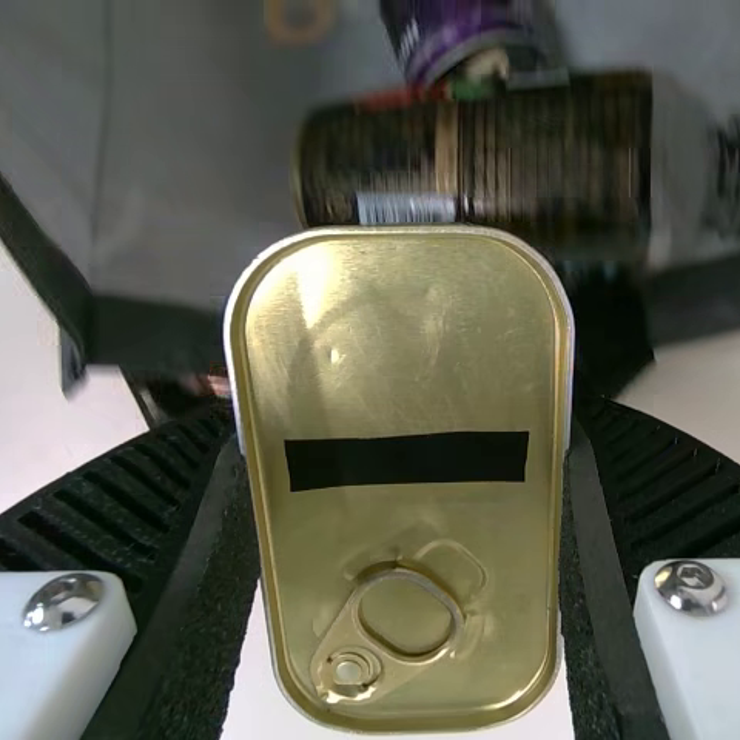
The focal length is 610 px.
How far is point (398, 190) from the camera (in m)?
0.180
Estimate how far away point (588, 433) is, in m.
0.102
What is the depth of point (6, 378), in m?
0.262
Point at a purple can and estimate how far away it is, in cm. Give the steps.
Location: (437, 34)
Edge pixels: (392, 43), (540, 43)
Size in pixels = 540 − 392 = 148 px
Actual size ≈ 5.4 cm
Depth = focal length × actual size ÷ size in pixels = 610 × 5.4 ÷ 148 = 22.3 cm
